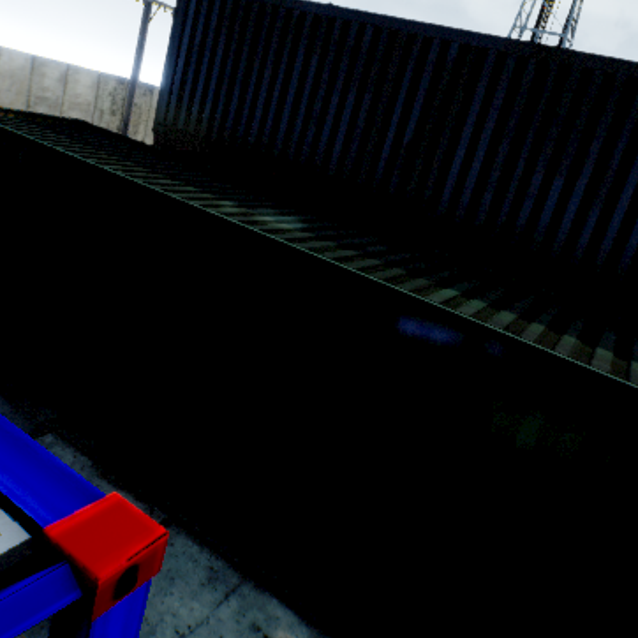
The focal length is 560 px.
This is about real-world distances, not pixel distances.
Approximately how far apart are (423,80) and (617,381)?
6.12 metres

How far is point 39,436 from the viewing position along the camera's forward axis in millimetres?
6638

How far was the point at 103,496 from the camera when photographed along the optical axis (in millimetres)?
1697

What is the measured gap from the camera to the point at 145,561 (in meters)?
1.57

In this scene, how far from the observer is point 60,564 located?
57.6 inches

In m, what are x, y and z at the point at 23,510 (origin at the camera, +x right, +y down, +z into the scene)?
(-0.77, 0.49, 1.58)

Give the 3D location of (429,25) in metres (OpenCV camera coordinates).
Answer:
(1.70, -4.53, 8.21)

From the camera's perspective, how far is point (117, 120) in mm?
20747

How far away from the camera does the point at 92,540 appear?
1528 millimetres

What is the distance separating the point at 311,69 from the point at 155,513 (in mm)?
7263

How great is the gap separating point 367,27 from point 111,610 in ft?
29.9

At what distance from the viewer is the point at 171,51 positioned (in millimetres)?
10751

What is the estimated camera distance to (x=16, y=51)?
16.8m

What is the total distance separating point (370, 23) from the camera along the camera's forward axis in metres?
8.67

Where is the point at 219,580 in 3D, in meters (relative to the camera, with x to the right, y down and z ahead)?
(-0.89, 2.34, 5.44)
